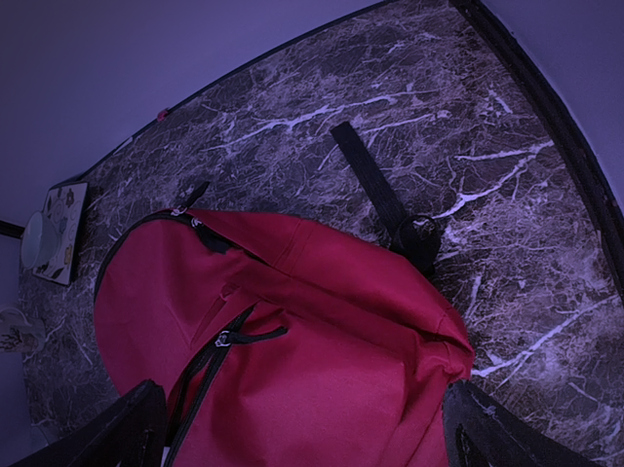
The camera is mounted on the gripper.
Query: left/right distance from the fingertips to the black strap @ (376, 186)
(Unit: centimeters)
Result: 7.7 cm to the right
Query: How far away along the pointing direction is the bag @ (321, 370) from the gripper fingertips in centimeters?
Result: 10.4 cm
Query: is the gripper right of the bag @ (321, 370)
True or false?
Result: false
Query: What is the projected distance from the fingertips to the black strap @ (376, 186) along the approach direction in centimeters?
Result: 27.6 cm
